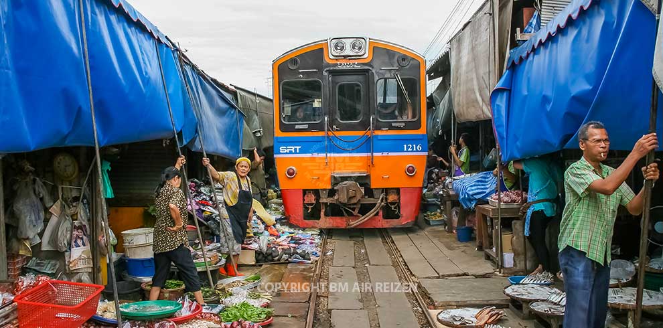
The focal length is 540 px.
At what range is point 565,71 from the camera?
448cm

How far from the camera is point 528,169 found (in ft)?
20.1

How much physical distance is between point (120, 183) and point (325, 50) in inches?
171

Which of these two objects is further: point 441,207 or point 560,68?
point 441,207

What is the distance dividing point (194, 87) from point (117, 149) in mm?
1666

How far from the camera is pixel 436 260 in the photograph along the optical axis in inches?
309

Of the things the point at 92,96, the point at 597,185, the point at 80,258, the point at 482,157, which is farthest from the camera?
the point at 482,157

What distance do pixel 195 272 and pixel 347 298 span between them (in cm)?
177

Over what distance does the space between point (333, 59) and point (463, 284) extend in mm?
5107

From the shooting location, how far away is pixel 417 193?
9.81m

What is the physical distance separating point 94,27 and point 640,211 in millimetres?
4211

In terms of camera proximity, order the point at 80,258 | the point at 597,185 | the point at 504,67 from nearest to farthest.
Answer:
the point at 597,185, the point at 80,258, the point at 504,67

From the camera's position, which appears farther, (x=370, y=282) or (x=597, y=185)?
(x=370, y=282)

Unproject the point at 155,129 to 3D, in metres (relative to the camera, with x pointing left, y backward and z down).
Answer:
(1.81, -5.52, -0.35)

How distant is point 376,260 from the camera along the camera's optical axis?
8.34 meters

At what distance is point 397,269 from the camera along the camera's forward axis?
7723mm

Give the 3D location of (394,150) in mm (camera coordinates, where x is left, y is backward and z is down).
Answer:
(-1135, -9750, -237)

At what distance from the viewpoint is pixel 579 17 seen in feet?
14.2

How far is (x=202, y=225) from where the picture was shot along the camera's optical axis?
7.95m

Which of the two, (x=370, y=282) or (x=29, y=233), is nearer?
(x=29, y=233)

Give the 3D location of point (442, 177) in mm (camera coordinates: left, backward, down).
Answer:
(-2736, -13281, 322)

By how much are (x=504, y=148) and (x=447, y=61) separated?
20.1ft

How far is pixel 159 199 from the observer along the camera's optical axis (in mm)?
5430
